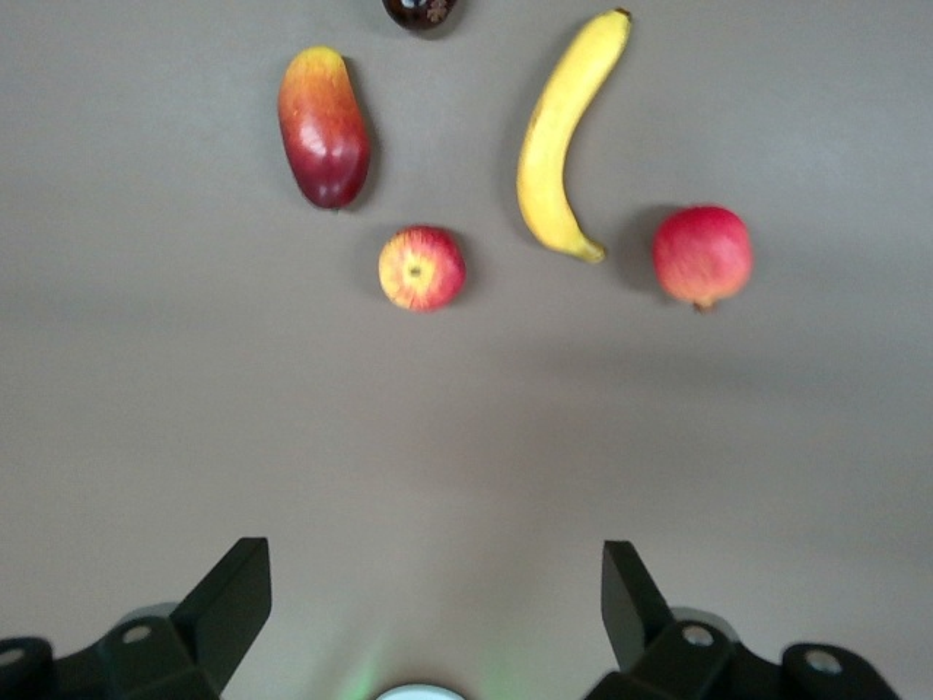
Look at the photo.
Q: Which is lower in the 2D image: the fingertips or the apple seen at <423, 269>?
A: The fingertips
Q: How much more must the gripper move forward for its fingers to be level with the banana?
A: ~28.2 cm
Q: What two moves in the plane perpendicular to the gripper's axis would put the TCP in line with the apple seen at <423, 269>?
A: 2.9 cm left and 10.6 cm up
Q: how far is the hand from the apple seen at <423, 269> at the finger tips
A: ~32.0 cm
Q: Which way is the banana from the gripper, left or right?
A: Right
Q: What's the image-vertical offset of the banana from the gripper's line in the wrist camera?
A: 26.0 cm up
